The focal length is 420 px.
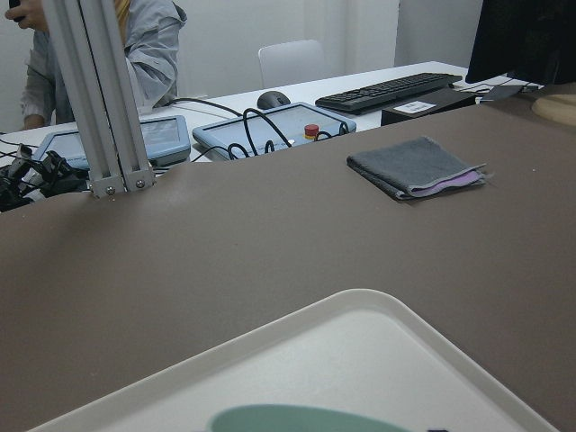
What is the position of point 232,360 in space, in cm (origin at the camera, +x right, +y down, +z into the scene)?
(-3.7, 9.3, 27.5)

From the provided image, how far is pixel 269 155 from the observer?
574 millimetres

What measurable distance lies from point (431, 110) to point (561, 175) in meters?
0.38

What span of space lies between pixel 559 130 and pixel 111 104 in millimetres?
618

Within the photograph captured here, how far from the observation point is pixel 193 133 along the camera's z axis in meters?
0.89

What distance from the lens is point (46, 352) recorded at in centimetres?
28.9

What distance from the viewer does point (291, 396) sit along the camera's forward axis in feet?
0.83

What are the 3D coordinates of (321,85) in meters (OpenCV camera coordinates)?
(0.102, -0.408, 1.287)

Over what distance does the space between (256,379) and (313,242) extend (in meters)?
0.16

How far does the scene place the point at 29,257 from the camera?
38.5 centimetres

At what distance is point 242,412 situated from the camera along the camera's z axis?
0.800ft

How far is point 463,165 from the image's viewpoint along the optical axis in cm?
50.2

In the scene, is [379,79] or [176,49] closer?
[176,49]

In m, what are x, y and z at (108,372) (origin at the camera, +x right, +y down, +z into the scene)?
(-0.118, 0.100, 0.273)

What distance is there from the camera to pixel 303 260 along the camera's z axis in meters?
0.37

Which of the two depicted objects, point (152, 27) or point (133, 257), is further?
point (152, 27)

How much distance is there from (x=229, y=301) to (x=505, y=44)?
0.73 m

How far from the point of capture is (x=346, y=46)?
239.3cm

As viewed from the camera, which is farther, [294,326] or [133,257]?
[133,257]

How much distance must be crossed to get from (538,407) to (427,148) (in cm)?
36.5

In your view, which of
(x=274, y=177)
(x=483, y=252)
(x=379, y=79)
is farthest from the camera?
(x=379, y=79)

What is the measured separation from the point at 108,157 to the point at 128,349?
247mm

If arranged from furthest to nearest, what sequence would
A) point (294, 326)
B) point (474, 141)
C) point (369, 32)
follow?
point (369, 32) > point (474, 141) > point (294, 326)
